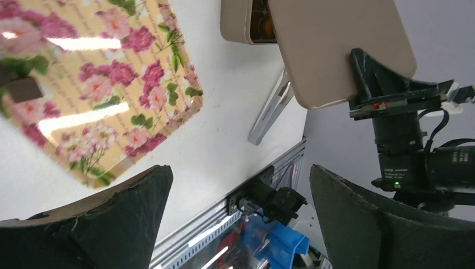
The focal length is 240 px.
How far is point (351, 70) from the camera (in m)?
0.350
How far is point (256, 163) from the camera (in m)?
0.655
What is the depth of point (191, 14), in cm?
34.9
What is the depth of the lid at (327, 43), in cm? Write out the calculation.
Actual size ≈ 18.3 cm
Endpoints: (283, 58), (400, 19)
Size in the image = √((400 - 283)² + (58 - 19)²) = 123 px
Distance from the camera = focal length · actual size / size in the image = 240 · 18.3 / 123 = 35.7 cm
